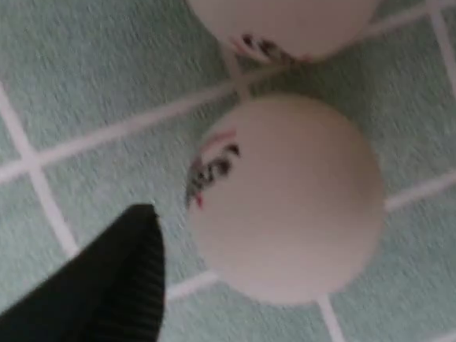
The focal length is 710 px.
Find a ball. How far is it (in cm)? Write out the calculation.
Position in the image: (284, 192)
Opposite edges: (246, 103), (323, 295)
Span in pixels = sqrt((323 - 246)^2 + (295 - 103)^2) = 207 px
Real span: about 3.8 cm
Distance from the camera = focal length * real span / span in pixels = 710 * 3.8 / 207 = 13.0 cm
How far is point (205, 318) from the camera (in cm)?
16.3
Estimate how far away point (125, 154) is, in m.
0.153
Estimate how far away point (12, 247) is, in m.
0.153
